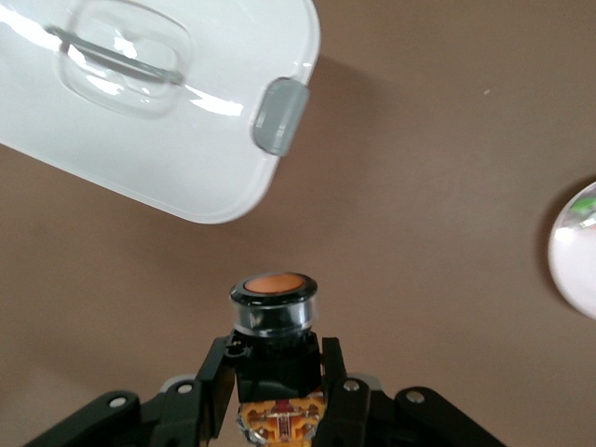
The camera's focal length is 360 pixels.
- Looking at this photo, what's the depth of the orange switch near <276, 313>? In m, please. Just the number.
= 0.132
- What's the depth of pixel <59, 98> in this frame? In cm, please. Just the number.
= 33.6
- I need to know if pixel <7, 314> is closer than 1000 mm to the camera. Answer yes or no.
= Yes
